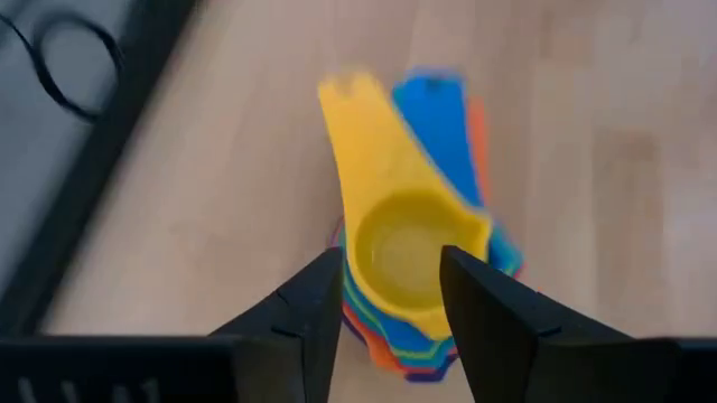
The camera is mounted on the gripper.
Aligning the TCP with the yellow measuring cup requires a shift to the right.
